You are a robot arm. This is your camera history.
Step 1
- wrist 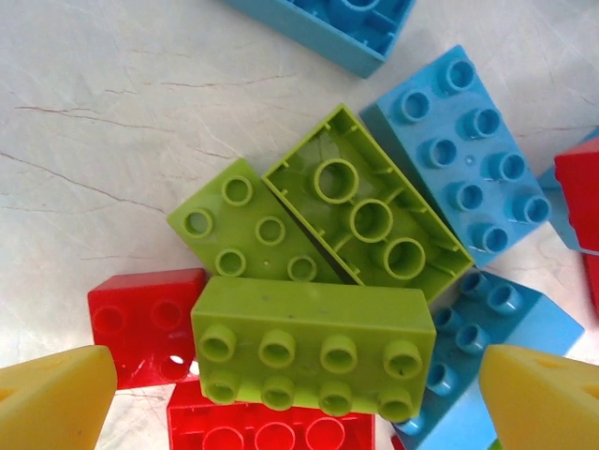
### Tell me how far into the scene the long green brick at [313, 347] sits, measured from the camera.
9.4 cm

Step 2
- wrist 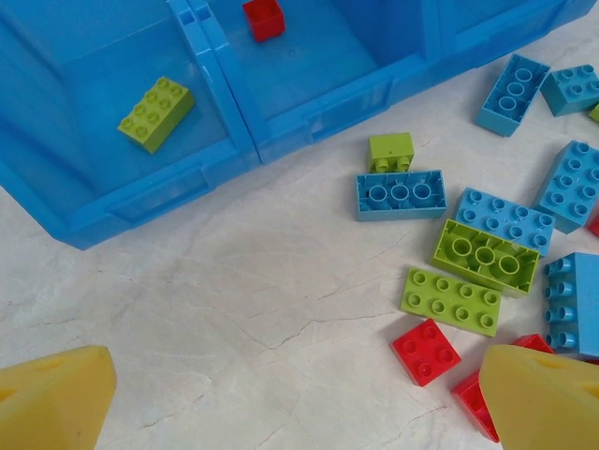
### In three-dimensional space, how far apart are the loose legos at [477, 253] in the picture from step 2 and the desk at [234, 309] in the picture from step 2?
18.0 cm

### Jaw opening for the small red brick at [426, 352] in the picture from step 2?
3.3 cm

